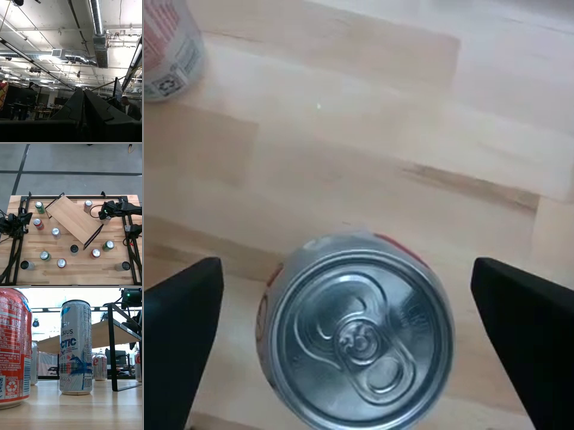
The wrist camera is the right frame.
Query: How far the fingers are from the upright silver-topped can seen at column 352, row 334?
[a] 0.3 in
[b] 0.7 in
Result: [b] 0.7 in
